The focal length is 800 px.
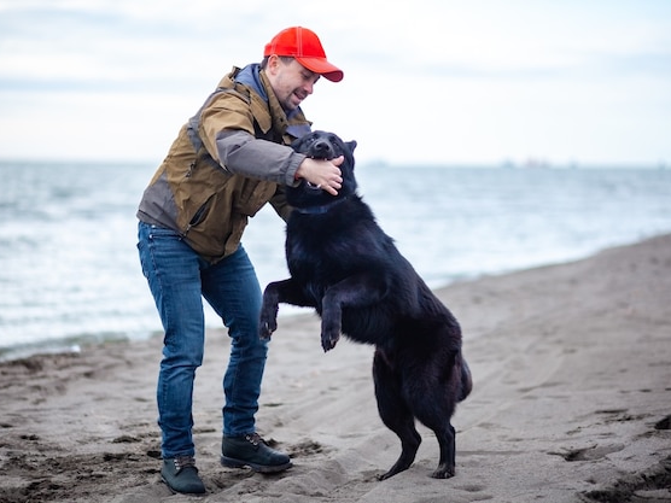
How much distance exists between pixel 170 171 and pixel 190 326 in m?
0.76

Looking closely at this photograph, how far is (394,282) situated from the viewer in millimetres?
3940

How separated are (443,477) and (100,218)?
78.4 feet

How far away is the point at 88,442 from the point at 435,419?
228 centimetres

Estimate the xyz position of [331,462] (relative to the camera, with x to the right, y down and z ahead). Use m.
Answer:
(-0.02, 1.17, 4.41)

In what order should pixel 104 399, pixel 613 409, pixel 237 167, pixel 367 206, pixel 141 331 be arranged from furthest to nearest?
pixel 141 331 > pixel 104 399 > pixel 613 409 > pixel 367 206 > pixel 237 167

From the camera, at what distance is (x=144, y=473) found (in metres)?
4.24

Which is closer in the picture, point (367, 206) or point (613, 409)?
point (367, 206)

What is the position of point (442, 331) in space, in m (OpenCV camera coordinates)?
(0.55, 0.41, 4.12)

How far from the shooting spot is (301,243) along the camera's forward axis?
3.95 m

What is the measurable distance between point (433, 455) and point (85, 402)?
114 inches

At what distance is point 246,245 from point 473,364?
465 inches

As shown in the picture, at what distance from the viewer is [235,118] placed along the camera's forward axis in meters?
3.60

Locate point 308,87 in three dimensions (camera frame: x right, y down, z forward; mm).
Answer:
(-134, -811, 3940)

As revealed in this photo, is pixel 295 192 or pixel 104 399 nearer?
pixel 295 192

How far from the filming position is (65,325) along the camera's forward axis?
981 centimetres

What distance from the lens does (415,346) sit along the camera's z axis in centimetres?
407

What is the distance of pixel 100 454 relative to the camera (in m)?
4.64

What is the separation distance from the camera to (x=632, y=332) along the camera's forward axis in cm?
796

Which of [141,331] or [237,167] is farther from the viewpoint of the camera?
[141,331]

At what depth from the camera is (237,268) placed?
14.0ft

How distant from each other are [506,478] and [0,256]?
1426cm

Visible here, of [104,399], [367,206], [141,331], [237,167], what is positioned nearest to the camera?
[237,167]
